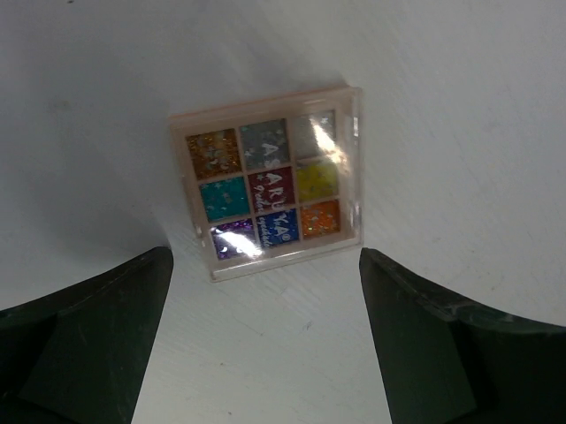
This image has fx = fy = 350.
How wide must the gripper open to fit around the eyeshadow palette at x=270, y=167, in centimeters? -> about 7.3 centimeters
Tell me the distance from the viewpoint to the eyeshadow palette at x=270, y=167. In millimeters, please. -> about 138 millimeters
